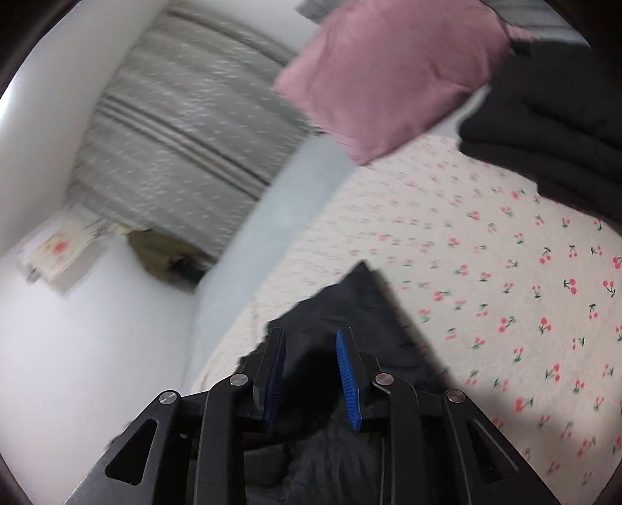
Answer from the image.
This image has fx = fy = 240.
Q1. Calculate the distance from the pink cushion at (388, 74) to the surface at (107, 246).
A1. They're about 2.89 m apart.

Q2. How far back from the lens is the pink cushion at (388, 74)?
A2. 0.31 m from the camera.

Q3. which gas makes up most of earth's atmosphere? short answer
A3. Nitrogen

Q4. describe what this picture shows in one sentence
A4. A two-jaw gripper with blue inner pads reaches toward a dark padded garment on a bed with a cherry-print cream sheet, with a pink cushion, a folded black item and a grey patterned curtain further back.

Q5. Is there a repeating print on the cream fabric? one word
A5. Yes

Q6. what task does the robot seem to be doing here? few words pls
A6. Picking up or folding dark clothing

